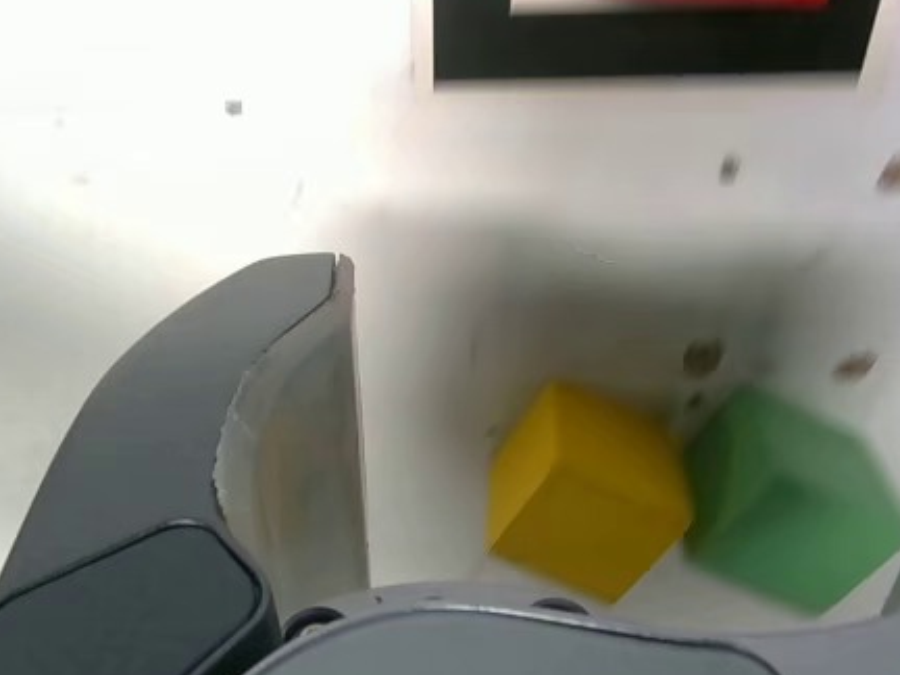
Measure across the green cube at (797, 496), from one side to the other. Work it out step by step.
True span ≈ 5.2 cm
Edge pixels: (751, 589), (833, 425)
Span in pixels = √((833 − 751)² + (589 − 425)²) = 183 px
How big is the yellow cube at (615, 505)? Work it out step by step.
True span ≈ 5.7 cm
Edge pixels: (499, 452), (680, 536)
Span in pixels = √((680 − 499)² + (536 − 452)²) = 200 px
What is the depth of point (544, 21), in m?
0.19
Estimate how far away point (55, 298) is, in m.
0.26
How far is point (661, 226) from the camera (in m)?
0.21
